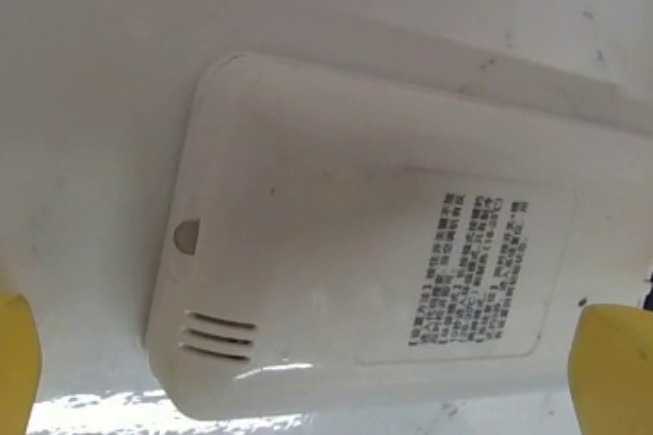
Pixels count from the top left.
* **the white remote control at <391, 265> distance from fingertips:** 2 centimeters
